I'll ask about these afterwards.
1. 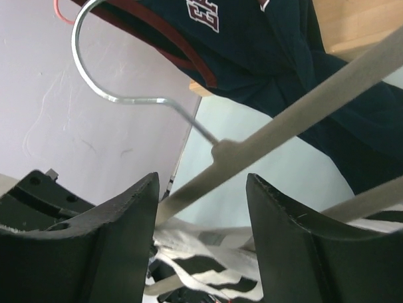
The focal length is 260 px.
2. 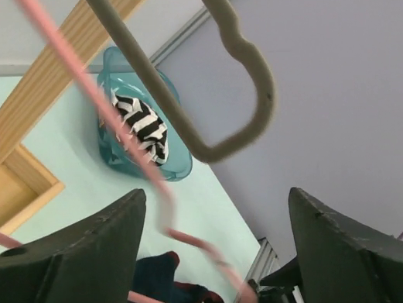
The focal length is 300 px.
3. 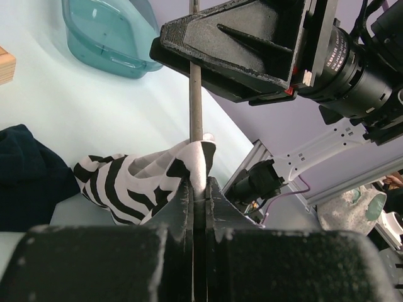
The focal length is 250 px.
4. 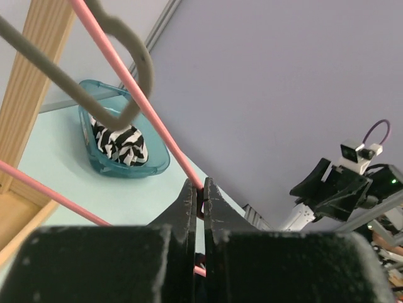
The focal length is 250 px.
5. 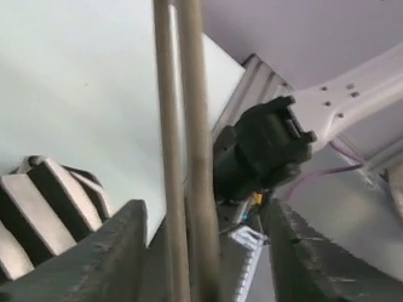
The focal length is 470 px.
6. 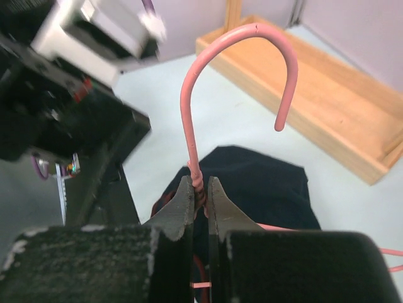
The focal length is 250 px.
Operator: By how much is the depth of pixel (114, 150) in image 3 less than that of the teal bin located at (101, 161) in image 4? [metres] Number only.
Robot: 0.124
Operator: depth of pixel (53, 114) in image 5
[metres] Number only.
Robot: 0.522
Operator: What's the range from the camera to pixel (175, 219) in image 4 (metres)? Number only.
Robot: 0.085
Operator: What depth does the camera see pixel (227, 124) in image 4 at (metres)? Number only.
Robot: 0.977
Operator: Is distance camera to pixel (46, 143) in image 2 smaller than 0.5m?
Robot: no
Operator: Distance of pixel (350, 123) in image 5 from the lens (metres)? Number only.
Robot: 0.510
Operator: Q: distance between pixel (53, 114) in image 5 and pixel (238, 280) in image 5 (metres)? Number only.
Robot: 0.281
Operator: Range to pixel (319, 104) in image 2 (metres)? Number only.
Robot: 0.883
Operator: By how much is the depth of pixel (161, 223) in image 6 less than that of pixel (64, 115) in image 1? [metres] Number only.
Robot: 0.494
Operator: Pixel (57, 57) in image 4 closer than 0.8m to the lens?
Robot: yes
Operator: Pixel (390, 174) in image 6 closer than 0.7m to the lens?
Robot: yes
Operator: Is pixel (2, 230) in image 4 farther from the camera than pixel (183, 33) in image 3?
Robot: yes
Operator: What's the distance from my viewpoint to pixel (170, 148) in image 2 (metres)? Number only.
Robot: 0.853
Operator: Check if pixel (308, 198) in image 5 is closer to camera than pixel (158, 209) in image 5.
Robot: no
